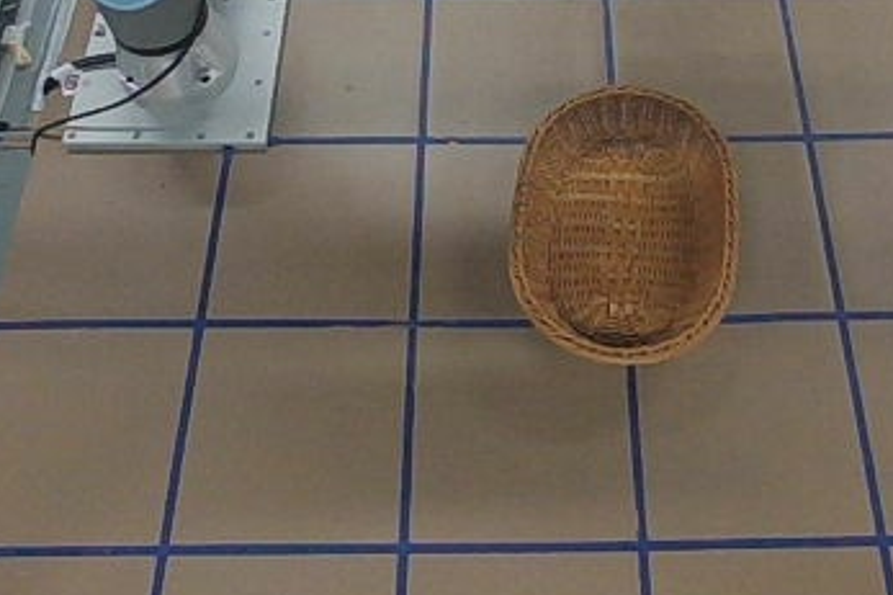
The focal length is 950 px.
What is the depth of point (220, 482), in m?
0.977
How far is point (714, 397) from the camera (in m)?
1.019
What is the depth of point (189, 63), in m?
1.146
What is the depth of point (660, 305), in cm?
105.4
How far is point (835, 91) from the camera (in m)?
1.219
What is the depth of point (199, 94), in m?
1.188
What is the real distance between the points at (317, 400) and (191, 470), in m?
0.143
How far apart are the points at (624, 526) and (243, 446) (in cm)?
40.3
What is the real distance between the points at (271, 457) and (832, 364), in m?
0.608
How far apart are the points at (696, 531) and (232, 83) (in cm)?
76.3
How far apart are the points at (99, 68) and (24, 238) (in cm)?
23.8
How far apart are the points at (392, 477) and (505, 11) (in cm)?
62.5
